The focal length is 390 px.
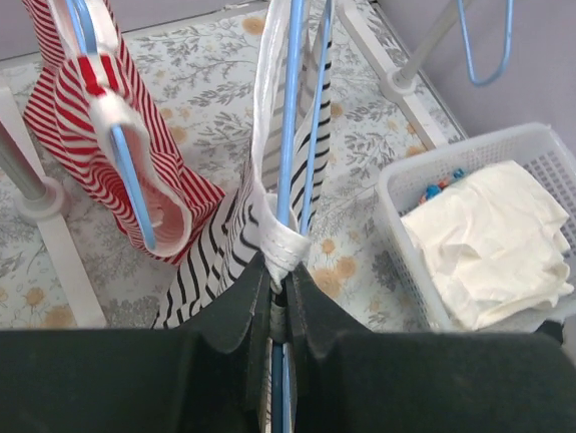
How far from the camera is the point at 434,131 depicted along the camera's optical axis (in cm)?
67.4

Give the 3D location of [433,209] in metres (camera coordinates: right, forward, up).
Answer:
(0.214, 0.582, 0.010)

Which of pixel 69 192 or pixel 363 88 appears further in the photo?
pixel 363 88

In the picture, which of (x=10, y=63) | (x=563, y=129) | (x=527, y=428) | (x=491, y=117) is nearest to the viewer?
(x=527, y=428)

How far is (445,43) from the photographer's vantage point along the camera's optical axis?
723 mm

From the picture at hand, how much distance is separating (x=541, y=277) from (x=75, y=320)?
0.612 meters

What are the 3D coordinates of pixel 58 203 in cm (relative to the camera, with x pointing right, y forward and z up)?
(-27.7, 46.5, 1.5)

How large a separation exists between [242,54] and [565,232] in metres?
0.595

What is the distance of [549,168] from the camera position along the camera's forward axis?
0.630 m

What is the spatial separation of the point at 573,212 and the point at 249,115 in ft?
1.732

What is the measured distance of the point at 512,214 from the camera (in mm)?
607

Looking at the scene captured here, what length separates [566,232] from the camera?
2.061ft

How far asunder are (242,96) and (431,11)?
1.310 feet

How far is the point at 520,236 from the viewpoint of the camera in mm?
591

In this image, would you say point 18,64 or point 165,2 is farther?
point 165,2

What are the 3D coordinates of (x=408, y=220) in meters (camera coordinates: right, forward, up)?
(0.173, 0.567, -0.005)

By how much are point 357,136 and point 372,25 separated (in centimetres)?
25.6

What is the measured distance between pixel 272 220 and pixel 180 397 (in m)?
0.084

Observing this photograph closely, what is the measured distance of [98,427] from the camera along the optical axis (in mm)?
28

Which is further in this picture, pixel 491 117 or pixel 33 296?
pixel 491 117

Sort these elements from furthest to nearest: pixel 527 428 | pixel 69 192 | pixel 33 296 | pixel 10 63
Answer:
pixel 10 63 > pixel 69 192 > pixel 33 296 > pixel 527 428

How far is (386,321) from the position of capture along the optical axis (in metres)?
0.554

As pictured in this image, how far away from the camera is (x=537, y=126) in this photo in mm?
613
